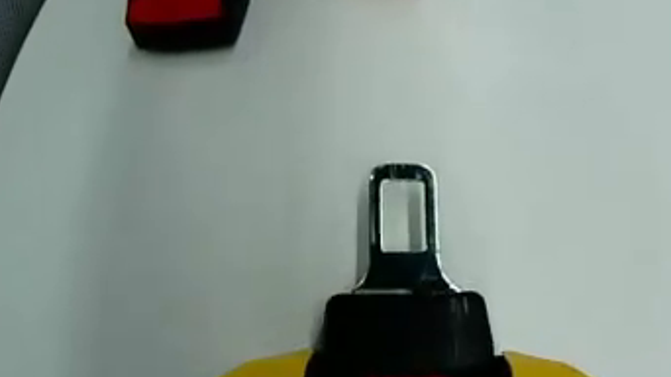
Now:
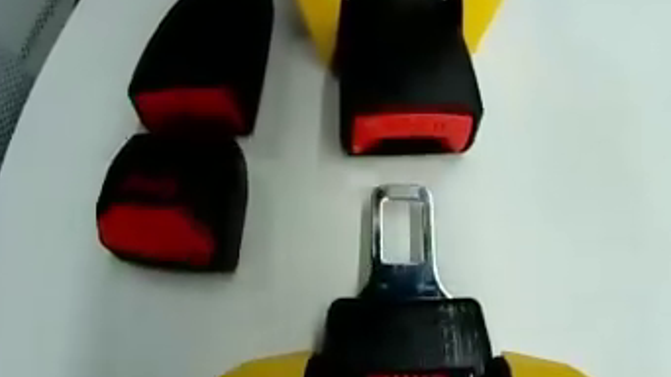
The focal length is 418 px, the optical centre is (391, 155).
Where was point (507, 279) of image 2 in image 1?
[464, 61]
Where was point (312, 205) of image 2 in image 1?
[303, 3]
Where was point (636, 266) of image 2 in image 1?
[588, 72]
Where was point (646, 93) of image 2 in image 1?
out of view
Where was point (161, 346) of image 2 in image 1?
[161, 114]
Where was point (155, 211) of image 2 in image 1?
out of view
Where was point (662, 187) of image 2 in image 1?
[613, 21]
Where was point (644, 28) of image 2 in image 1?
out of view
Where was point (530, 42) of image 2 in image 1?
out of view
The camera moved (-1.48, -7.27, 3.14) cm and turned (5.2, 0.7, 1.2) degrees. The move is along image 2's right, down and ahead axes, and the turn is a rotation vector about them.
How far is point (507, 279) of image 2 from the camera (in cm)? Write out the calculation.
Match in image 1: (464, 61)
Lens distortion: too large to triangulate
Depth by eye ≈ 14.9 cm
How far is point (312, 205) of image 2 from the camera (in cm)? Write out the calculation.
Match in image 1: (303, 3)
Lens distortion: too large to triangulate
Depth by eye ≈ 15.8 cm
